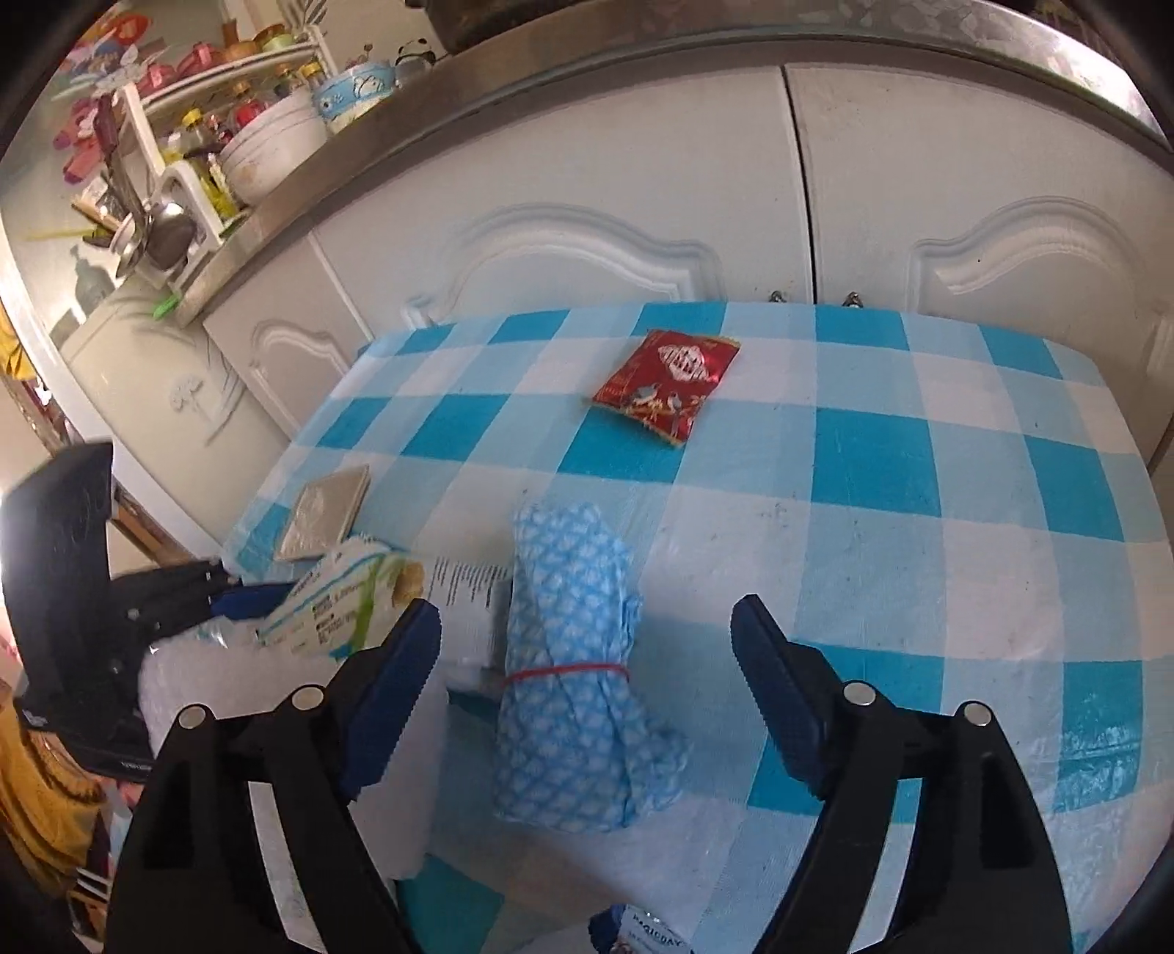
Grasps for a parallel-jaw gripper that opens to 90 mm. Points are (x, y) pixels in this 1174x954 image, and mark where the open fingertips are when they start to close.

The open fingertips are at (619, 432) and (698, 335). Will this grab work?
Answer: Yes

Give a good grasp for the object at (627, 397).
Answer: [[625, 437], [703, 335]]

